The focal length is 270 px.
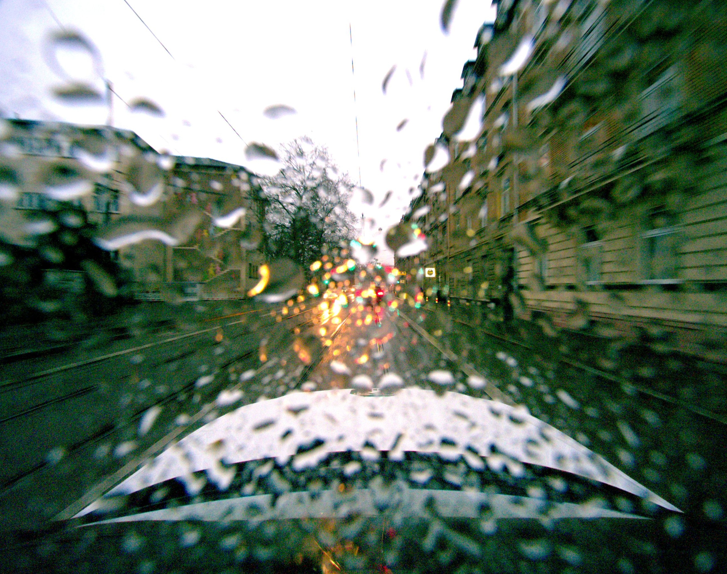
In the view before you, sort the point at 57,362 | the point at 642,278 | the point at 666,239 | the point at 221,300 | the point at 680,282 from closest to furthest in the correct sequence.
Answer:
the point at 57,362 < the point at 680,282 < the point at 666,239 < the point at 642,278 < the point at 221,300

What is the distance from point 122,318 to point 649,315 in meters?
31.2

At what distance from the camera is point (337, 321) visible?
11984mm

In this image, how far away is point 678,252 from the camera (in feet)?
20.1

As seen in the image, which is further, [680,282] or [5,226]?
[5,226]

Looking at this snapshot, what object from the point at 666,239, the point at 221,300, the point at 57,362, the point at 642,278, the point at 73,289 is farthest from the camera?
the point at 221,300

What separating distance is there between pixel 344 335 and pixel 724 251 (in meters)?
8.67

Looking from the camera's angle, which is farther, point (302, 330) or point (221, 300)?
point (221, 300)

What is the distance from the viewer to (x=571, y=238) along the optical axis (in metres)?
9.39

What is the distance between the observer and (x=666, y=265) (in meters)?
7.02

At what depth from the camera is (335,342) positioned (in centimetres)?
758

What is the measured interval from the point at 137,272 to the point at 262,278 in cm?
1770

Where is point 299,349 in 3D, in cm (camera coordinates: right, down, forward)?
(-168, 156, 665)

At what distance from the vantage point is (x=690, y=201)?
5.89 m

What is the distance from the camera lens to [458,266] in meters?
22.5

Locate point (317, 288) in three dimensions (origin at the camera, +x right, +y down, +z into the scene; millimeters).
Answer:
(-7861, 511, 41452)

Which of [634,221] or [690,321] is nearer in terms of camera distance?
[690,321]

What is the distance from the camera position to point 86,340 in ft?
25.4

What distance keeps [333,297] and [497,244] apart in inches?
710

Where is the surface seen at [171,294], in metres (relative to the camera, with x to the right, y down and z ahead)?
(-17.56, 0.81, 24.25)

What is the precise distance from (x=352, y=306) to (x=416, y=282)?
2185cm

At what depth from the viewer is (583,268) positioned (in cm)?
914

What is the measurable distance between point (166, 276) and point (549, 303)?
92.9ft
